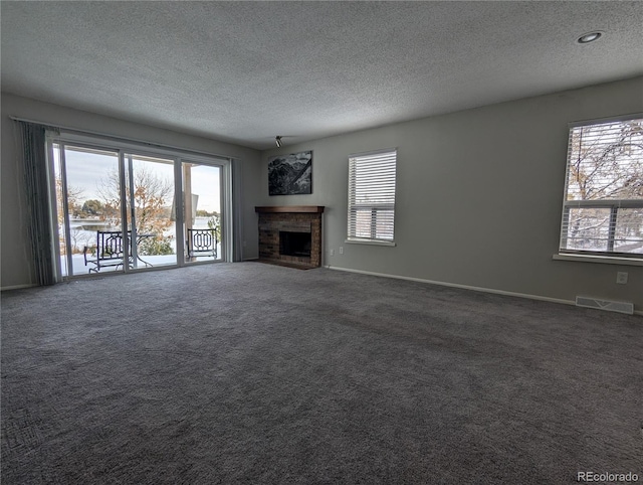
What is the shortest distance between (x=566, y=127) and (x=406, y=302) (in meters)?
2.75

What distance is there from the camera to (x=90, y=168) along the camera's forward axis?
4398 mm

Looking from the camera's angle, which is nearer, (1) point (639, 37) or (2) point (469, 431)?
(2) point (469, 431)

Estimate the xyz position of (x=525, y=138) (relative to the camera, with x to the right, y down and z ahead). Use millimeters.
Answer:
(2552, -1298, 3494)

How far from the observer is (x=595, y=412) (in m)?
1.46

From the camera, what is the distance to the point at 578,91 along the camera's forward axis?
3186 millimetres

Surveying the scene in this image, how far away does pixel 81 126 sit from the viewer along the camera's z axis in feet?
13.6

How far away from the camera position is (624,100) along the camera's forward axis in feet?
9.77

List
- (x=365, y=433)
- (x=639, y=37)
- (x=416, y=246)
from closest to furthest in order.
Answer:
(x=365, y=433) → (x=639, y=37) → (x=416, y=246)

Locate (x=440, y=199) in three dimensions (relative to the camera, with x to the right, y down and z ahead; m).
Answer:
(1.79, -0.64, 4.21)

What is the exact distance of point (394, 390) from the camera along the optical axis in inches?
63.9

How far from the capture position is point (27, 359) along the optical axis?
1.93 m

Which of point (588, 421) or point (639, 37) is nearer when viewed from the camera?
point (588, 421)

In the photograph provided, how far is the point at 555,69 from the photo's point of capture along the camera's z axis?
2791 millimetres

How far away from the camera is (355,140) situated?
511 cm

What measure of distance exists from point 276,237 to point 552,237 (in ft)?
15.8

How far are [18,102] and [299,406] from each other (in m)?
5.20

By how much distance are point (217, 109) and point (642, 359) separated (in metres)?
5.07

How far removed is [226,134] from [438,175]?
388 centimetres

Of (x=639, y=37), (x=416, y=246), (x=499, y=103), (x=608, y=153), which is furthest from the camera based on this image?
(x=416, y=246)

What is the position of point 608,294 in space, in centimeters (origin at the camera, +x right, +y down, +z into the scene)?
(320, 58, 312)

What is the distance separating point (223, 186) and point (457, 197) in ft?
15.3

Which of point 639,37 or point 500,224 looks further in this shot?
point 500,224
